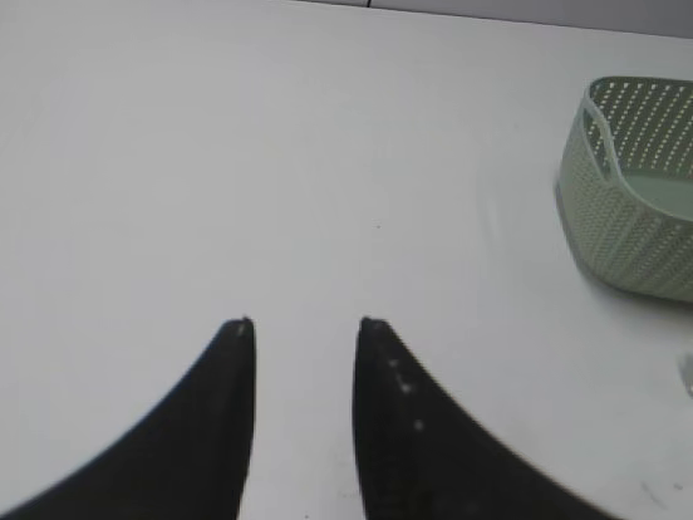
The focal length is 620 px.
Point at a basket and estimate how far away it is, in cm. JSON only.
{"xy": [632, 207], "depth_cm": 33.5}
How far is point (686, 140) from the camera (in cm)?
44.0
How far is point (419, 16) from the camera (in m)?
0.63
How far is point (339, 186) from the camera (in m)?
0.45
